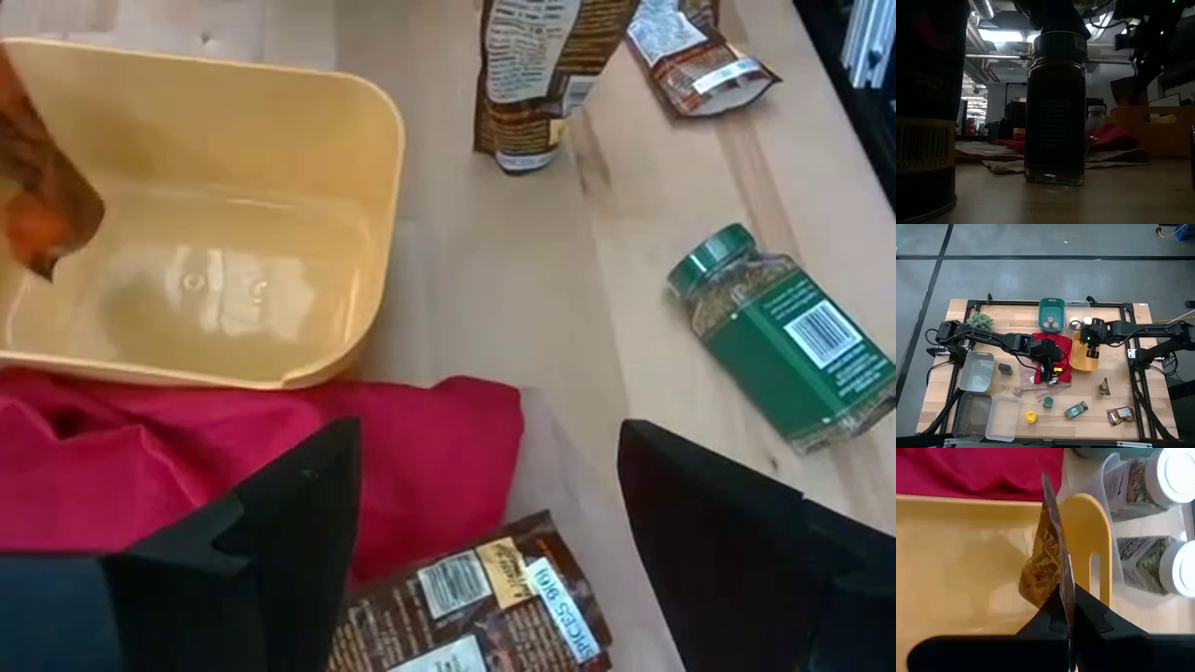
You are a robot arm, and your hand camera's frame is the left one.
Q: Estimate depth: the red cloth at <193, 465>. (Unit: centimeters) Round it.
A: Around 25cm.
Q: Estimate depth: the point at <758, 573>. (Unit: centimeters) Round it.
A: Around 7cm.
Q: Estimate depth: the point at <491, 193>. (Unit: centimeters) Round it.
A: Around 35cm.
Q: Estimate depth: the point at <36, 166>. (Unit: centimeters) Round it.
A: Around 22cm.
